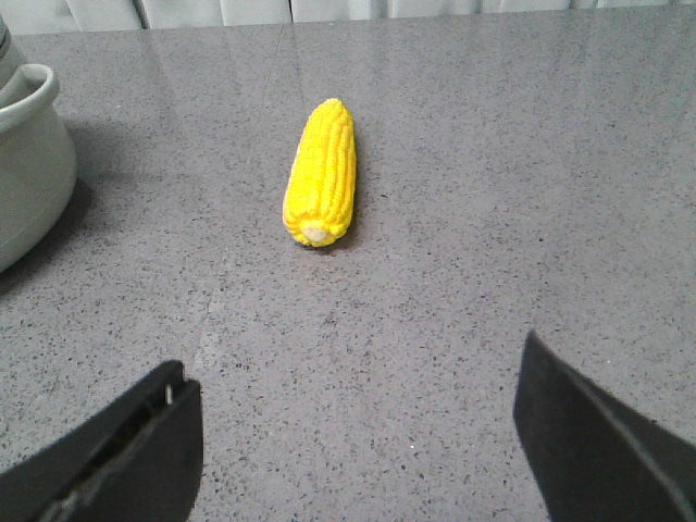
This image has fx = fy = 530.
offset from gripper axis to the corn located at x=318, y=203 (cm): left: 2.4; down: 3.2
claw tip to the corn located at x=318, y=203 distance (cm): 26.8
